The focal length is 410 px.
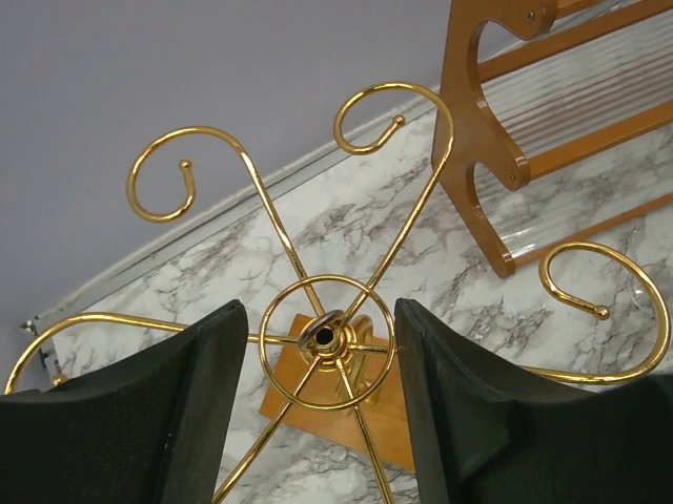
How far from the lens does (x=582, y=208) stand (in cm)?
52.1

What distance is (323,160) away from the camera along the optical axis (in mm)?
603

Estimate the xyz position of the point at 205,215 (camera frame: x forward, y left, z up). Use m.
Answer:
(0.589, 0.193, 0.060)

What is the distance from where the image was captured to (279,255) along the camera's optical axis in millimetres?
547

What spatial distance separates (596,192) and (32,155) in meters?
0.646

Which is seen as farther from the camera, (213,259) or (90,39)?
(213,259)

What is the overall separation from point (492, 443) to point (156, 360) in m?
0.069

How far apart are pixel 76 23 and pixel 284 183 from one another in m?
0.307

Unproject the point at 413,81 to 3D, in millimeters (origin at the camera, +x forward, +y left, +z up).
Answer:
(615, -110, 264)

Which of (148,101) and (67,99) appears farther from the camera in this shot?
(148,101)

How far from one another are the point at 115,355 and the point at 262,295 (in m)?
0.201

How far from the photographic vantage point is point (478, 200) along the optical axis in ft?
1.775

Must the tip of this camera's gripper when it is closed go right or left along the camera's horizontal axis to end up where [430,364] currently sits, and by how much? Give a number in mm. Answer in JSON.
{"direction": "right", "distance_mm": 28}

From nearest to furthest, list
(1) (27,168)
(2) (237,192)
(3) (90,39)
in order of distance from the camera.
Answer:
(3) (90,39)
(1) (27,168)
(2) (237,192)

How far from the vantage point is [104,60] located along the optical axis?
36.7 cm

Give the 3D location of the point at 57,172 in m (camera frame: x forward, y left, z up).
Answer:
(0.428, 0.297, 0.089)

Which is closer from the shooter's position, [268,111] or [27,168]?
[27,168]

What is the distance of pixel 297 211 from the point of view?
0.572 metres

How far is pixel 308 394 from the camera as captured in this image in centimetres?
45.4

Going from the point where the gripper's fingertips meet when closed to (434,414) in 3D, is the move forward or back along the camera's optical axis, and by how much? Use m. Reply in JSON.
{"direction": "back", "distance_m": 0.059}

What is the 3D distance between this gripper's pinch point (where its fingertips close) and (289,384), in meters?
0.337

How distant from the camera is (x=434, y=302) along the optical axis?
0.497m

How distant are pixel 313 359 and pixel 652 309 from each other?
1.539 ft

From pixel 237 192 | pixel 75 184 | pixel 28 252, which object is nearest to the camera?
pixel 75 184

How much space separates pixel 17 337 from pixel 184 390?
0.619 meters

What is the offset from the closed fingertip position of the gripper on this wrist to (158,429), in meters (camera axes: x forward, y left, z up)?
(-0.074, 0.026, -0.013)

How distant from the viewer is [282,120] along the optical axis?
0.537 meters
